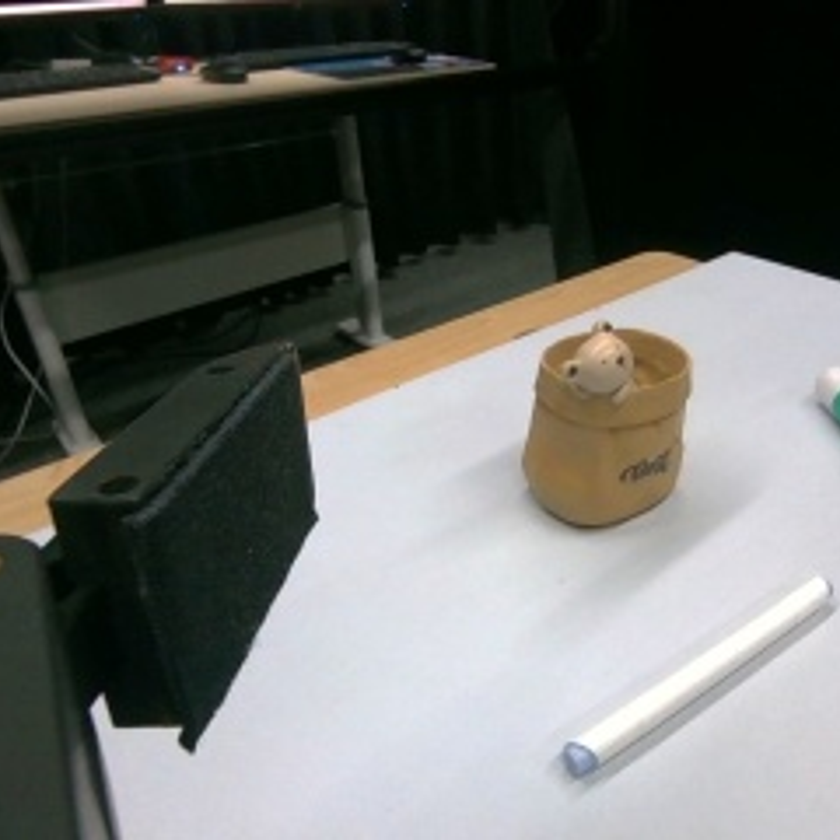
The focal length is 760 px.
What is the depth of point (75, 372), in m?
2.010
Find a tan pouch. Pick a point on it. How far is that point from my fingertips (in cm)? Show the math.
Where the fingertips would meet: pixel (571, 387), depth: about 10.8 cm
Tan pouch: pixel (610, 449), depth: about 36.1 cm
Forward = object depth - fingertip depth = 36.1 - 10.8 = 25.3 cm
Right of the fingertips: about 3.0 cm
Down from the fingertips: about 1.8 cm
Distance = sqrt(forward^2 + right^2 + down^2) = sqrt(25.3^2 + 3.0^2 + 1.8^2) = 25.5 cm
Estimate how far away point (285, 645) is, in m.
0.322
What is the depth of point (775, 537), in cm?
38.0
